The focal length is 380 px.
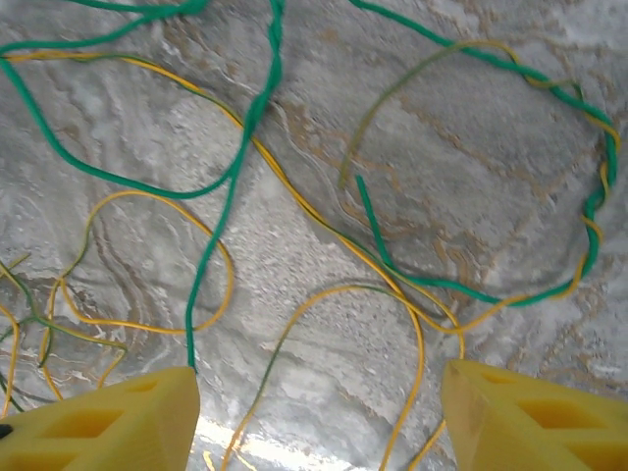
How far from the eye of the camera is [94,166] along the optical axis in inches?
7.72

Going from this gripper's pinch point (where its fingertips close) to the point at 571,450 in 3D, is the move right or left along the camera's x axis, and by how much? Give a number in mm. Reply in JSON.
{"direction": "right", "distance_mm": 38}

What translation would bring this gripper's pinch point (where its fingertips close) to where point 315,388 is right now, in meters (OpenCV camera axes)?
(-0.001, 0.034, 0.080)

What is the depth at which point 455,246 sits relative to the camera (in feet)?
0.537

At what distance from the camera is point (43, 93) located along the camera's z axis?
0.202 metres

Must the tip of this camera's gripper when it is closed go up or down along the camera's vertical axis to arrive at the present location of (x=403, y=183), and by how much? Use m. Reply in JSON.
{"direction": "up", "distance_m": 0.058}

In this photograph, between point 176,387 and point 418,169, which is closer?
point 176,387

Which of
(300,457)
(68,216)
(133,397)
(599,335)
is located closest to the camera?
(133,397)

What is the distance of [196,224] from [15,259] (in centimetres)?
10.7

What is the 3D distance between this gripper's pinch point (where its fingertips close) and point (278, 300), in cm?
8.6

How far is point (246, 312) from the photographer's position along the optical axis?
18.0cm

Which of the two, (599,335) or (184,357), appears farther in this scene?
(184,357)

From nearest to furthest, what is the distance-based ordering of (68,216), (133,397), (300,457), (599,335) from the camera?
(133,397) → (599,335) → (300,457) → (68,216)

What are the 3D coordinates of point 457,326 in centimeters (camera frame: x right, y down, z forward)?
(6.1, 3.9, 16.3)

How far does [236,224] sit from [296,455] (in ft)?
0.362

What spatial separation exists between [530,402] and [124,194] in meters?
0.190

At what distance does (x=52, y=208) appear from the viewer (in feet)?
0.657

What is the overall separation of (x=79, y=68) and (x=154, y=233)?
97 mm

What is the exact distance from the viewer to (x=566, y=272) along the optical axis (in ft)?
0.511

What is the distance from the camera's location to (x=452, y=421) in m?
0.088

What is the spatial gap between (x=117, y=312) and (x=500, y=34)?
22.0 centimetres

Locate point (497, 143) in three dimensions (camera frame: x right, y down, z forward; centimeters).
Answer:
(7.7, -3.9, 16.2)

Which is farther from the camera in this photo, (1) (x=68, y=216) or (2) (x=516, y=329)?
(1) (x=68, y=216)

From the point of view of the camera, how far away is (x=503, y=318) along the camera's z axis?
0.160 meters

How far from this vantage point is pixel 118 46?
19.5cm

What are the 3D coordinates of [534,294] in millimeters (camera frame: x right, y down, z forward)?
(91, 24, 158)

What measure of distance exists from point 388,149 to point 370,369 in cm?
9.8
